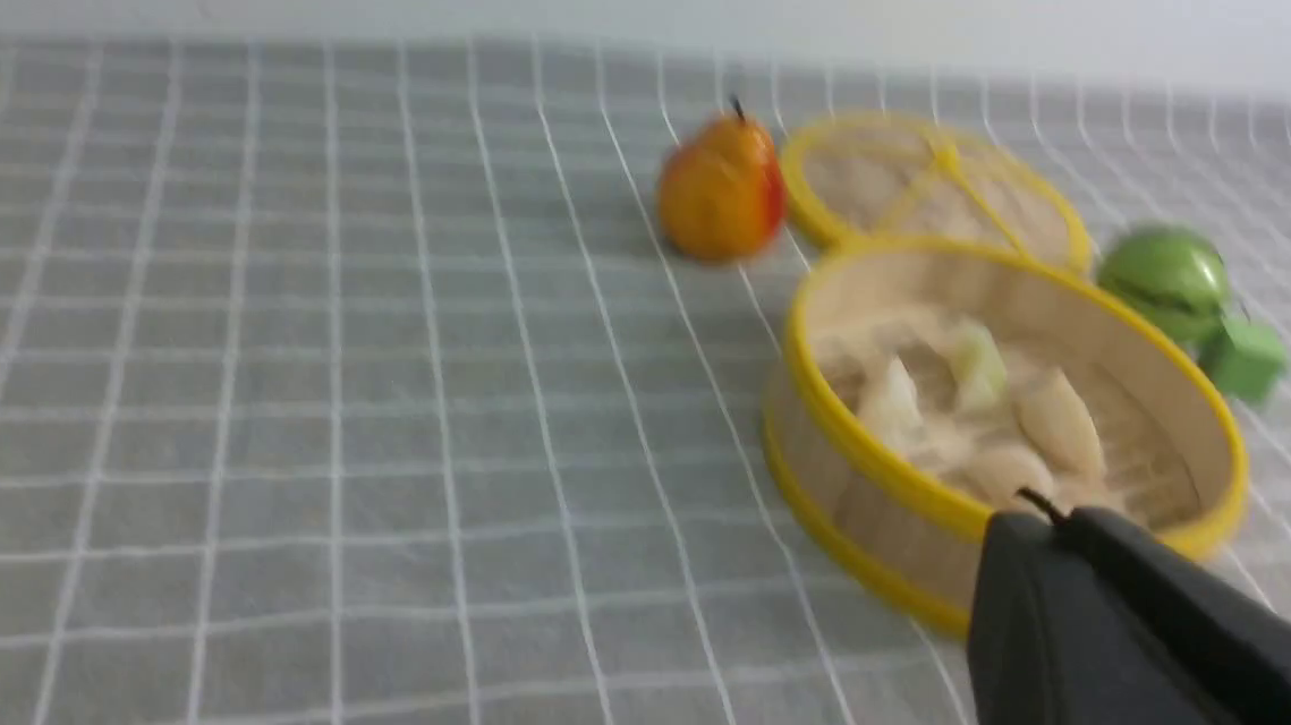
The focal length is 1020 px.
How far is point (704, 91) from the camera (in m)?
0.793
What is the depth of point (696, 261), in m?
0.626
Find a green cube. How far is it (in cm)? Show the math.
Position in the image: (1243, 355)
Edge pixels: (1210, 338), (1277, 380)
Size in pixels = sqrt((1277 - 1210)**2 + (380 - 338)**2) = 79 px
Actual size ~ 4.9 cm
Distance = focal length * actual size / size in pixels = 1020 * 4.9 / 79 = 63.3 cm
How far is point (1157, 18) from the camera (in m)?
0.863
